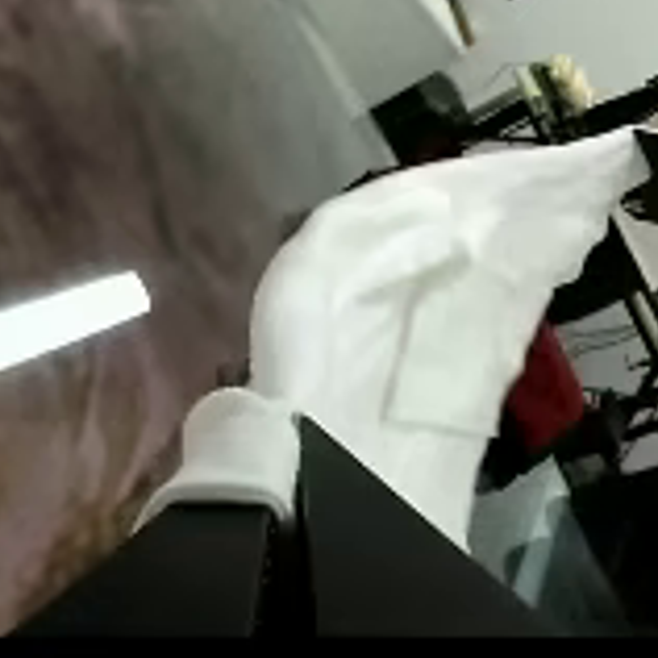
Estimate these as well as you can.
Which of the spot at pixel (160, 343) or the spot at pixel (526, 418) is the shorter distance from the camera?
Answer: spot at pixel (160, 343)
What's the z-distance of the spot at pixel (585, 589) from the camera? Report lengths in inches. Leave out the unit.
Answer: 47.7
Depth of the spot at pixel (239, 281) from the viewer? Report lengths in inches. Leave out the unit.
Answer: 30.5
